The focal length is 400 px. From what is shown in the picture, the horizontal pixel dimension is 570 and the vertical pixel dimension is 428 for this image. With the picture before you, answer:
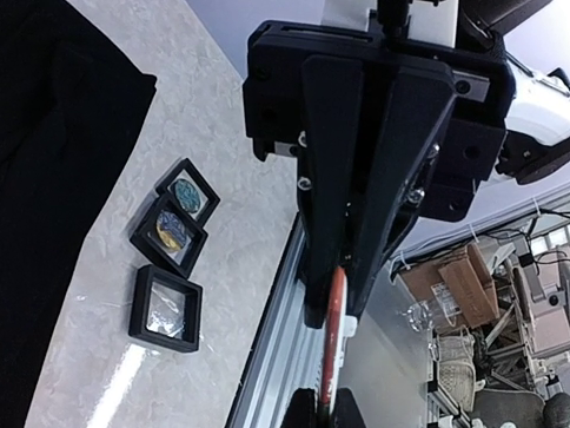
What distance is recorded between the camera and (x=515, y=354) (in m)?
3.309

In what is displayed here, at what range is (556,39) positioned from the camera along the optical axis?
0.567 m

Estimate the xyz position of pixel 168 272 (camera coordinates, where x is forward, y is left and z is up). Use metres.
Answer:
(0.389, 0.113, -0.057)

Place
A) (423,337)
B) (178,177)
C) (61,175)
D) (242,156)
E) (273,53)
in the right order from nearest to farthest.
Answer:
(273,53) → (61,175) → (178,177) → (242,156) → (423,337)

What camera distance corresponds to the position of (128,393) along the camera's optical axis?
32.1cm

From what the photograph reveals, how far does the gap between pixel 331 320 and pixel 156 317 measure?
0.312 metres

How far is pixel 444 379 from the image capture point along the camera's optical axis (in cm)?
115.8

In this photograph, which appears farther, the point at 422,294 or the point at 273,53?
the point at 422,294

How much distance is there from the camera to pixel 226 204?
21.07 inches

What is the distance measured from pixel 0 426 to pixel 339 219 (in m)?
0.262

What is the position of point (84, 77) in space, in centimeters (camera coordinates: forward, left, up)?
(37.9, 21.0, 13.8)

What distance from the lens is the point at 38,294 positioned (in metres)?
0.279

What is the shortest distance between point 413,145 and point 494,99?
0.177 ft

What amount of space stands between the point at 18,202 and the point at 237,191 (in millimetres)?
318

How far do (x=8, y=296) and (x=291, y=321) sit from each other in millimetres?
374

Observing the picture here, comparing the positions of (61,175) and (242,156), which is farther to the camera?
(242,156)

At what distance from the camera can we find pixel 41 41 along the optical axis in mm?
349

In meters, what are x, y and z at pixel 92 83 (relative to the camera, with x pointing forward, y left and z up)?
(0.387, 0.204, 0.134)

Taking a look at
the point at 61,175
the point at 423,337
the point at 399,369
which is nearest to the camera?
the point at 61,175

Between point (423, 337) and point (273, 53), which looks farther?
point (423, 337)

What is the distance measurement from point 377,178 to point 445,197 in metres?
0.061

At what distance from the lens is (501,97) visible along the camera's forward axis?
0.446 feet

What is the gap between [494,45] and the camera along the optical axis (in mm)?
171
